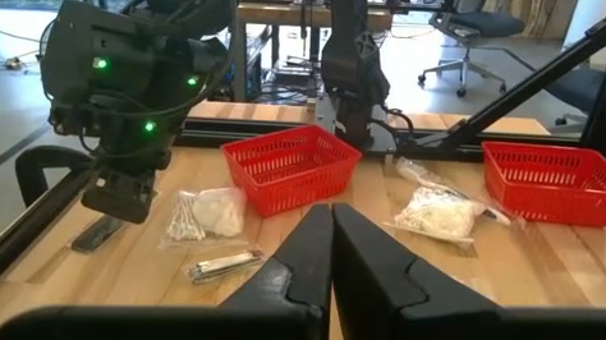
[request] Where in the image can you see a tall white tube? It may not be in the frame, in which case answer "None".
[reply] None
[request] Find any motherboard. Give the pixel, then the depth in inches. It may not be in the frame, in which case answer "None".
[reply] None
